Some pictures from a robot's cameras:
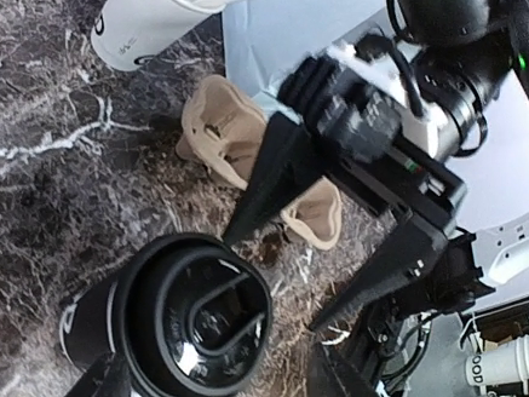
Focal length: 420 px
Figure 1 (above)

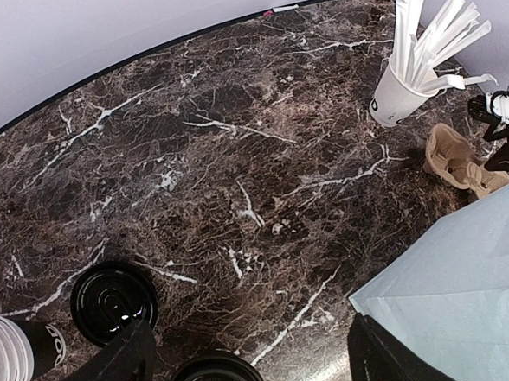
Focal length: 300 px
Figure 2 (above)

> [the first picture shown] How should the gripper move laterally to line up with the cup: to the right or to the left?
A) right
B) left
B
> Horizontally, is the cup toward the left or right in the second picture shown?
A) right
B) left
A
